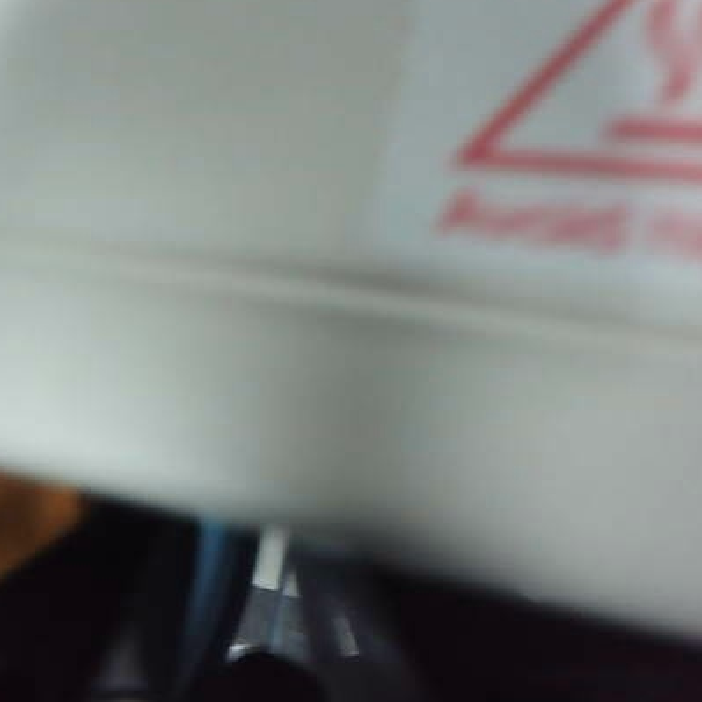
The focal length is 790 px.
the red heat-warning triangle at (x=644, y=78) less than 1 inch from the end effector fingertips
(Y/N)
N.
